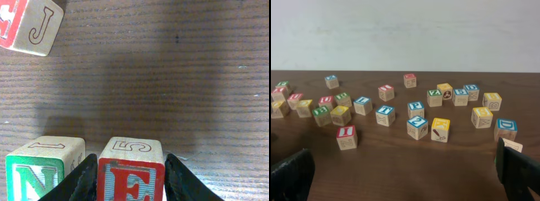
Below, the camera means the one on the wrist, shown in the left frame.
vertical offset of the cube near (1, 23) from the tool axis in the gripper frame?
up by 68 mm
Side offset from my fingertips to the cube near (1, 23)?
left by 54 mm
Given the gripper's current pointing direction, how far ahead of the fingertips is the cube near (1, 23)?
13 mm
